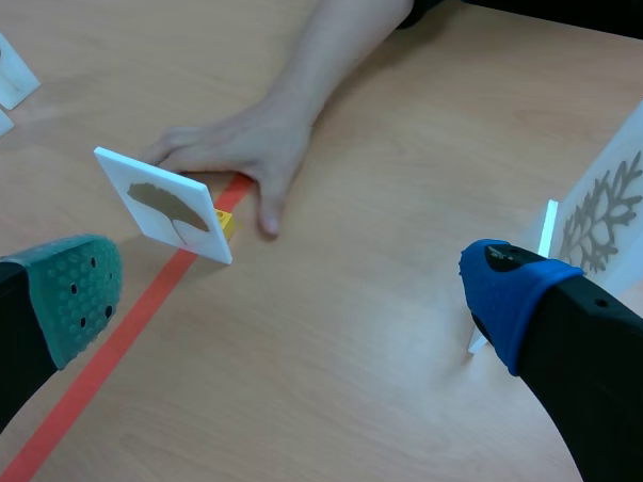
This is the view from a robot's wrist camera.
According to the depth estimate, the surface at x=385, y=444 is 284 mm from the camera.
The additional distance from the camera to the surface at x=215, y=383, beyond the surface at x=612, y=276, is 84 mm.
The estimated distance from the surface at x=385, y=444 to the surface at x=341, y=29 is 358 mm.
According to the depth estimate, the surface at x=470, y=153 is 416 mm from the camera.
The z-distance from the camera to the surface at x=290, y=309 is 338 mm.
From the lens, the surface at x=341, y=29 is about 393 mm away.
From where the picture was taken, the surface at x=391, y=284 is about 346 mm away.
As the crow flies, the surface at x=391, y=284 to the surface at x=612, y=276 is 160 mm.
